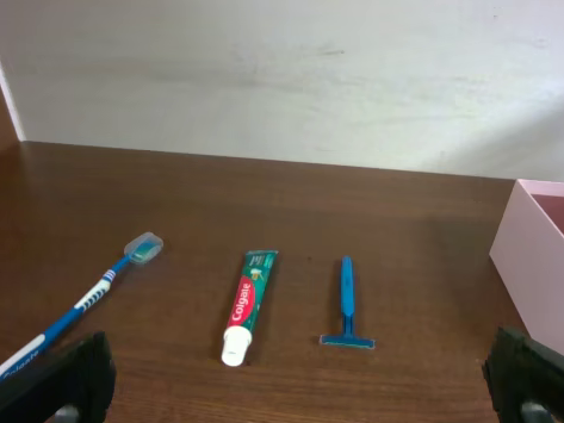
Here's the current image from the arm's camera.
Work out how far pixel <469, 228> is from the camera's viewpoint. (Unit: cm) Return JSON.
Answer: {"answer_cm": 46.5}
What is the range offset of pixel <54, 32> behind pixel <473, 349> in cm? Return JSON.
Answer: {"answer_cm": 28.1}
What's the 3D distance pixel <6, 113> to pixel <54, 32> in cm? Return JSON.
Answer: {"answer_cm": 16.9}
